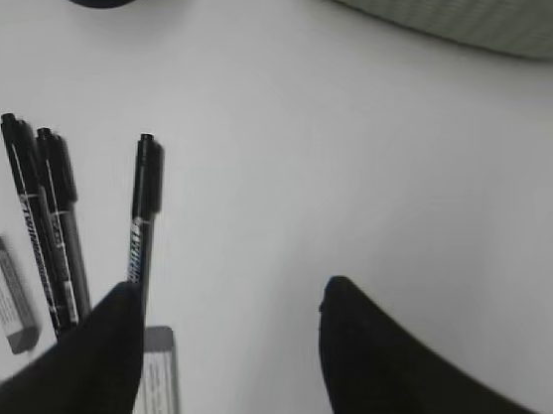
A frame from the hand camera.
> How far apart are the jaw tips and the black pen at (58,181)?
17.4 cm
